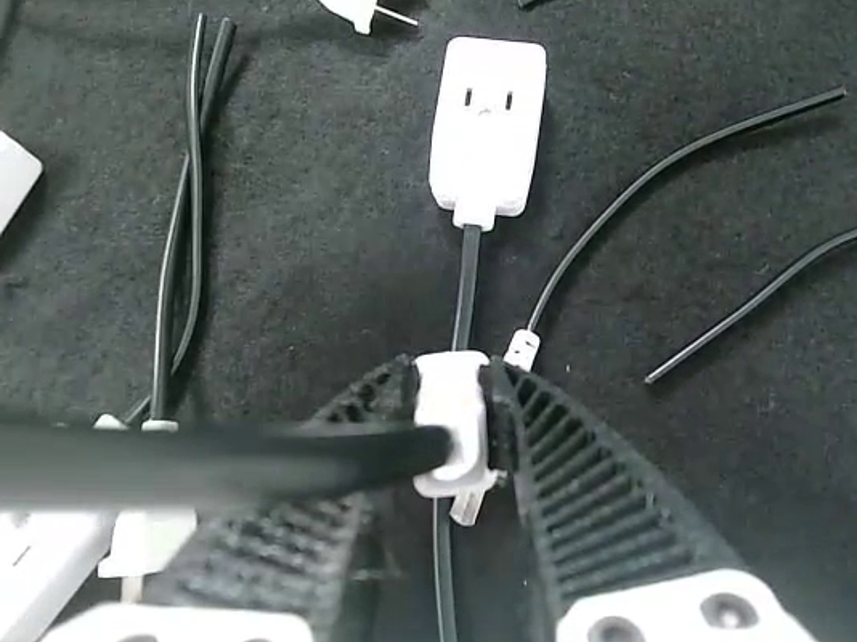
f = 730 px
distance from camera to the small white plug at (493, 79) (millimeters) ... 209
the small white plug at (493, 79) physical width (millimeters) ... 30
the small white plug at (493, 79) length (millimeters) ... 55
